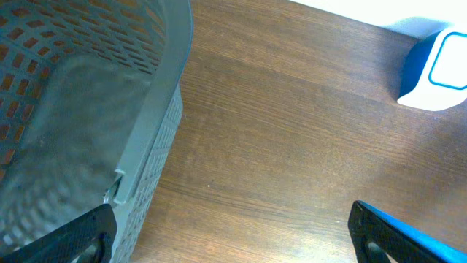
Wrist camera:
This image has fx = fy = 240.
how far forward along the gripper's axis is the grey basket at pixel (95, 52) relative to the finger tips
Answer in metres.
0.342
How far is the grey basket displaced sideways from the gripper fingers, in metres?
left: 0.234
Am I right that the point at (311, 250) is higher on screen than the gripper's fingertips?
no
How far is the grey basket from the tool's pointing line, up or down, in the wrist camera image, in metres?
up: 0.019
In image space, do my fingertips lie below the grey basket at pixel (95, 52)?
yes
